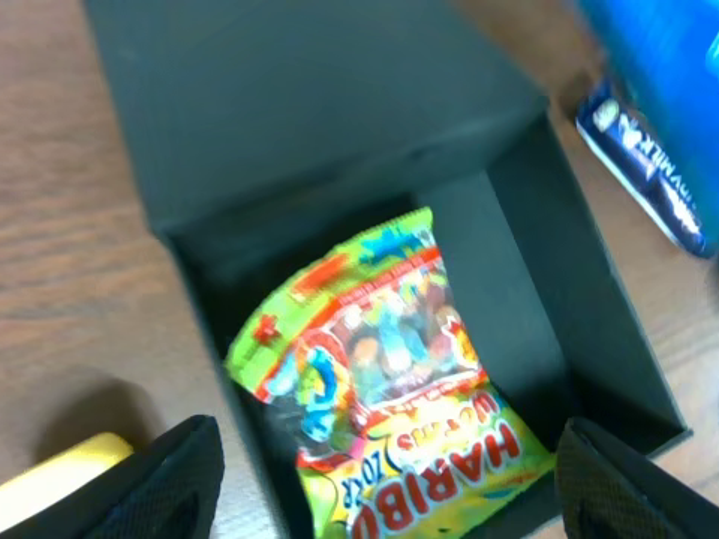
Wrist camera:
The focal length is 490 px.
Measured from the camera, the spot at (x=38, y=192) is 26.6 centimetres away.
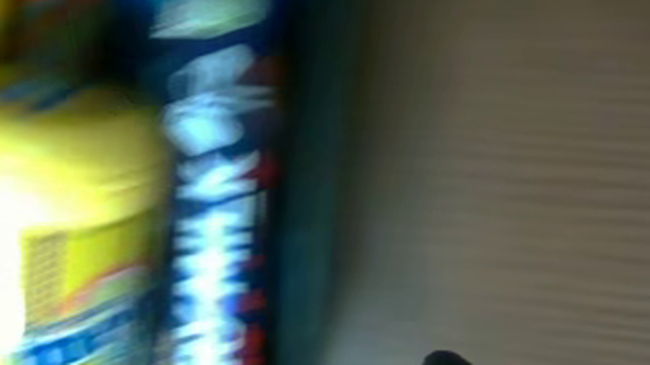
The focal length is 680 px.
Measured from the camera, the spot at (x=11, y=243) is 12.7 centimetres away.
